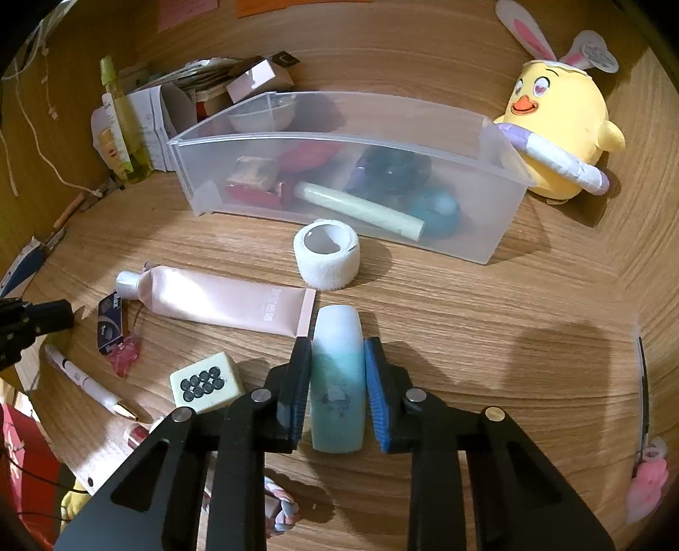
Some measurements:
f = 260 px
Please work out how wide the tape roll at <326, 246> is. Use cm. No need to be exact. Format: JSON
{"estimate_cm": 4}
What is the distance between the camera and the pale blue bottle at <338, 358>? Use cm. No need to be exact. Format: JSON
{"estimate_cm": 11}
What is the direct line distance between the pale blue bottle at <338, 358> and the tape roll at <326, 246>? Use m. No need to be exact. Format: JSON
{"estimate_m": 0.07}
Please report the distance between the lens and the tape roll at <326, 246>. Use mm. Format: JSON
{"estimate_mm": 158}
